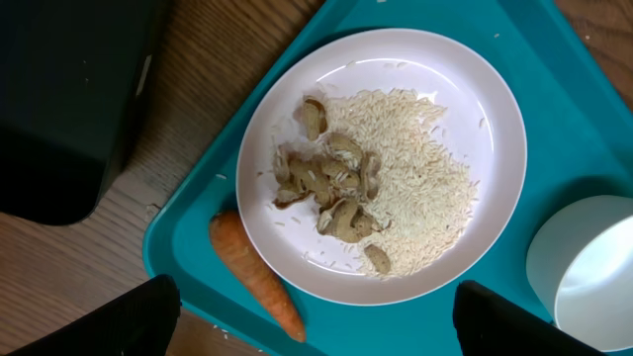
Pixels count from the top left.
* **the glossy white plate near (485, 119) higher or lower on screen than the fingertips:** higher
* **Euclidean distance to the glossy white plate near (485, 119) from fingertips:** 0.175 m
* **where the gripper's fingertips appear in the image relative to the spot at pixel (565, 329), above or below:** above
